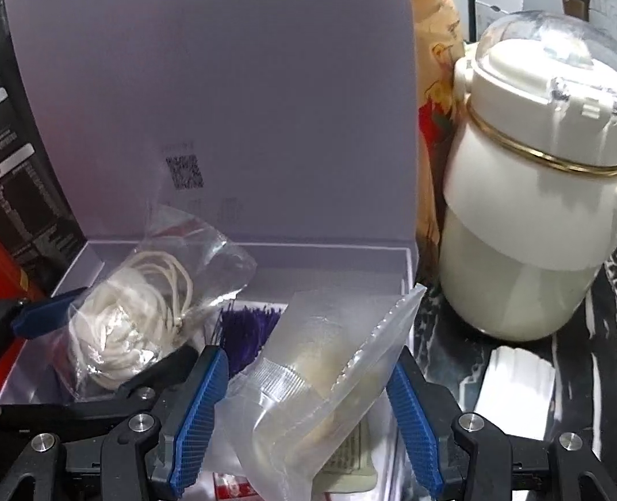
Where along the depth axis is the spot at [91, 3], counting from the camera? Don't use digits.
eleven centimetres
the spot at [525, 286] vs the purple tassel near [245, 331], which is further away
the purple tassel near [245, 331]
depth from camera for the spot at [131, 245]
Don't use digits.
twenty-one centimetres
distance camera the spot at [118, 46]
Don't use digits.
thirteen centimetres
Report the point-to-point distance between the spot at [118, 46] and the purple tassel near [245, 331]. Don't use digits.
seventeen centimetres
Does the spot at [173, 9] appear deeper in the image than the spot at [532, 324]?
no
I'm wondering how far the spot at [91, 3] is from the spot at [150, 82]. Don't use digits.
six centimetres
